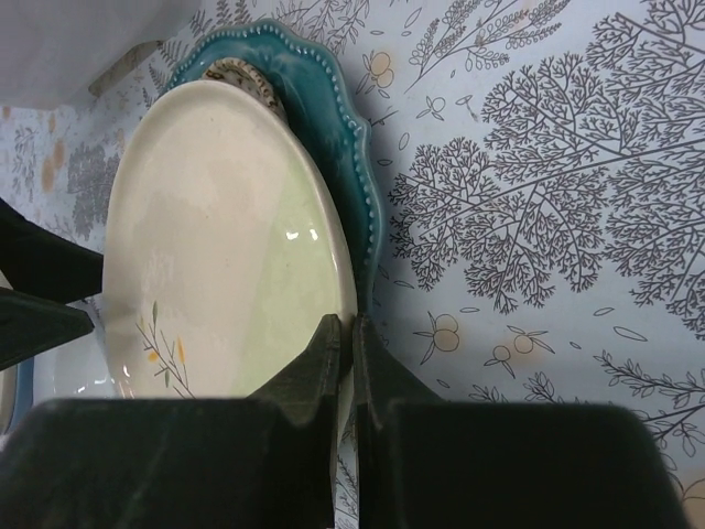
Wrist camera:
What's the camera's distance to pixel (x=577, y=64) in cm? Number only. 13.9
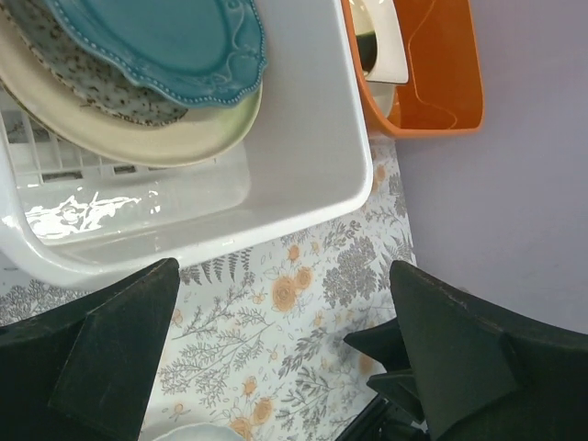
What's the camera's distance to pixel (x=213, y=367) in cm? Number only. 38.6
